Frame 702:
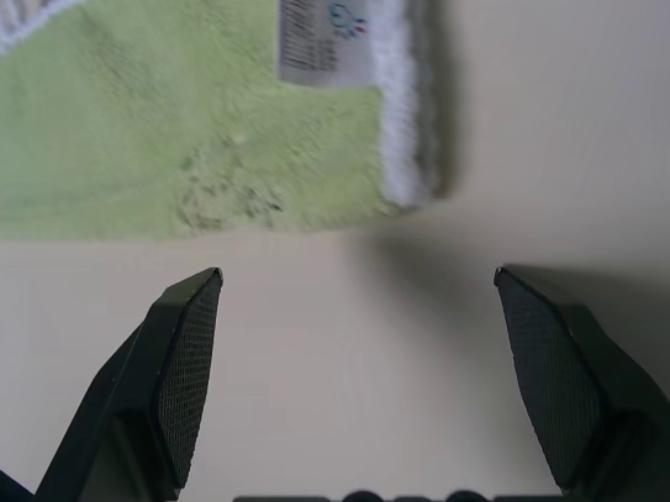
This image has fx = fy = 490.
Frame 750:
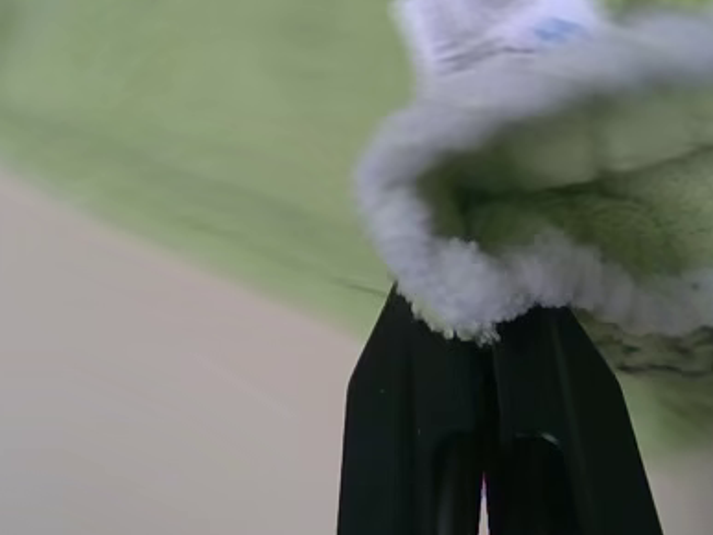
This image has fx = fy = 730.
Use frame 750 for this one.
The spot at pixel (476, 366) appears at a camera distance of 97 millimeters.
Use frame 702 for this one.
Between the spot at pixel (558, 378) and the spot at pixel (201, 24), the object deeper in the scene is the spot at pixel (201, 24).
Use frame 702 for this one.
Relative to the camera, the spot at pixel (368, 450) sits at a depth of 198 millimeters.
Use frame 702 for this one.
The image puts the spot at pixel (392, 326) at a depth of 184 millimeters.
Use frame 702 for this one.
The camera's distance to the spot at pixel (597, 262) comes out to 144 millimeters.
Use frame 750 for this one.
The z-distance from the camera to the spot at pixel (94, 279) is 276 millimeters.
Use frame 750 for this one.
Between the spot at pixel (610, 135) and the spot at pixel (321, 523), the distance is 164 millimeters.
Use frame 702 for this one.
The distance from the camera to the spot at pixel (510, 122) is 149 millimeters.
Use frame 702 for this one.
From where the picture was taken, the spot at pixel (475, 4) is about 145 millimeters away.
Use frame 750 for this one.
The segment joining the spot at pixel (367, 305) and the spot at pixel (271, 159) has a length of 56 millimeters.
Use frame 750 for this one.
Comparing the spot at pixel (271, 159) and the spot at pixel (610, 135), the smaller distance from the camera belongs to the spot at pixel (610, 135).
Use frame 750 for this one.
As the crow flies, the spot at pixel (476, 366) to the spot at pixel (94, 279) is 211 millimeters.
